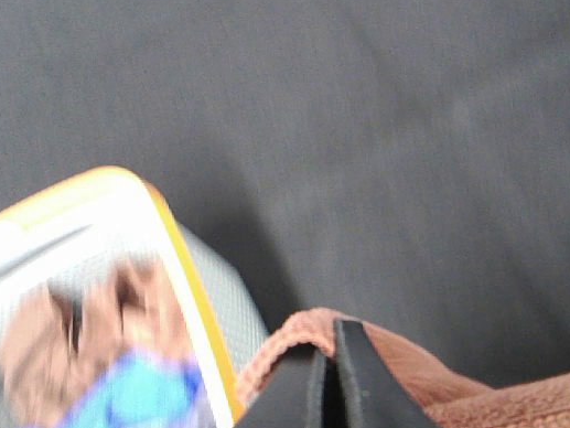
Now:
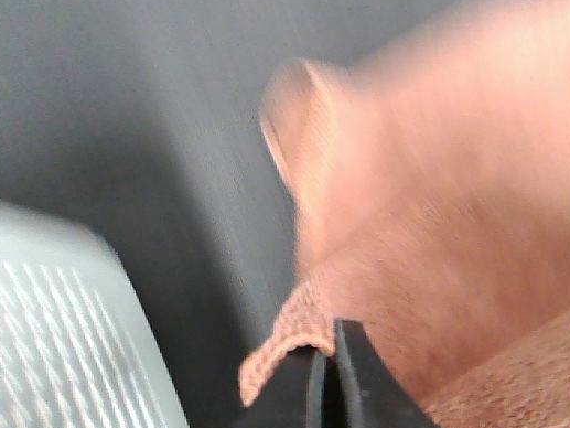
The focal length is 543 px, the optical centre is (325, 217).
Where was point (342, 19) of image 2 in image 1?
[352, 177]
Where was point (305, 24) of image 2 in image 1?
[334, 181]
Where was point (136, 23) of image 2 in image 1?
[250, 187]
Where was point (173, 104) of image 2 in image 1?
[269, 224]
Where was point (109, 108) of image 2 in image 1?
[237, 229]
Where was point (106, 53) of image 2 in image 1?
[235, 203]
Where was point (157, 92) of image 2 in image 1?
[261, 219]
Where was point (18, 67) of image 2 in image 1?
[190, 213]
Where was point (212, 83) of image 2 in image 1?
[289, 212]
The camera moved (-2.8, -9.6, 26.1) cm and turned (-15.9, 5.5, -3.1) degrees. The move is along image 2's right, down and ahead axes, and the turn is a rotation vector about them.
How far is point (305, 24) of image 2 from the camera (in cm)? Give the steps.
Match in image 1: (334, 181)
Lens distortion: small
With the camera's turn undone = (334, 181) rotated by (15.9, -5.5, 3.1) degrees = (287, 21)
Parallax in x = 287 − 305 = -18 px
Pixels from centre = 287 − 325 = -38 px
Depth = (focal length × move right − pixels from centre × move ahead) / parallax = (543 × (-2.8) − (-38) × 26.1) / (-18) = (-1520.4 − (-991.8)) / (-18) = -528.6 / (-18) = 29.4 cm
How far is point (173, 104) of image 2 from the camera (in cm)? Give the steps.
Match in image 1: (269, 224)
Lens distortion: small
With the camera's turn undone = (269, 224) rotated by (15.9, -5.5, 3.1) degrees = (216, 64)
Parallax in x = 216 − 173 = 43 px
Pixels from centre = 216 − 325 = -109 px
Depth = (focal length × move right − pixels from centre × move ahead) / parallax = (543 × (-2.8) − (-109) × 26.1) / 43 = (-1520.4 − (-2844.9)) / 43 = 1324.5 / 43 = 30.8 cm
